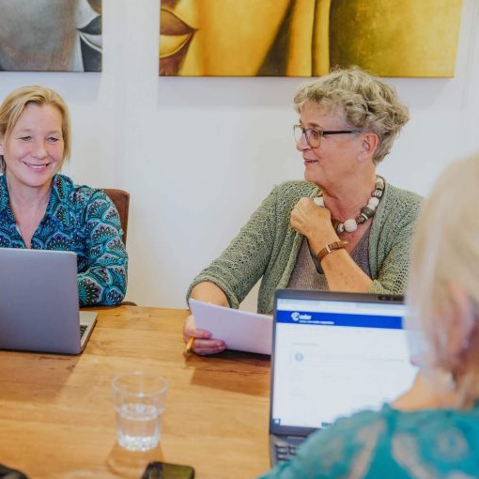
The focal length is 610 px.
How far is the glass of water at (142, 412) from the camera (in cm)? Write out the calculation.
Opposite edges: (139, 372), (139, 452)
True size ≈ 12.6 cm
Apparent size = 452 - 372 = 80 px
Depth = focal length * true size / apparent size = 610 * 12.6 / 80 = 96.1 cm
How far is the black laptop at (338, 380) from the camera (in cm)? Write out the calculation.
Opposite edges: (280, 290), (280, 462)
True size ≈ 27.7 cm
Apparent size = 462 - 290 = 172 px
Depth = focal length * true size / apparent size = 610 * 27.7 / 172 = 98.2 cm
